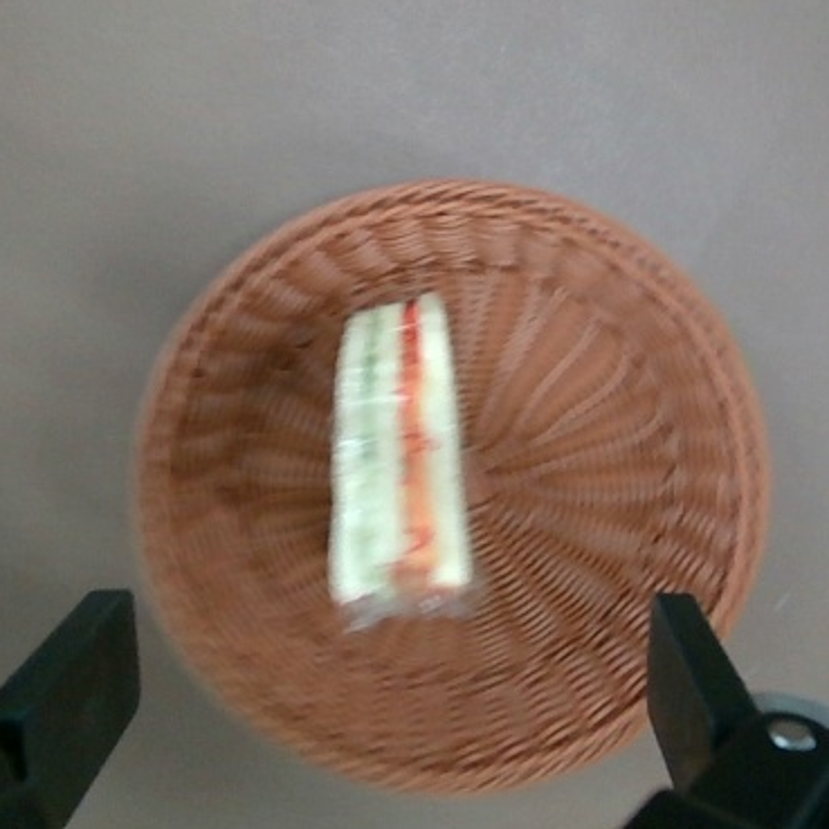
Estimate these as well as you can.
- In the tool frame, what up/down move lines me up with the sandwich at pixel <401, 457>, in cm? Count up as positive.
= -3.1
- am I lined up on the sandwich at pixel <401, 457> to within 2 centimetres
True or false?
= False
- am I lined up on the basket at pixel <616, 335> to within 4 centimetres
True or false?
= False
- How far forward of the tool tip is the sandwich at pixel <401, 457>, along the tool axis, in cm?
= 18.5
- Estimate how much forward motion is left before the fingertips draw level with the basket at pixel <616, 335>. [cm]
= 27.5
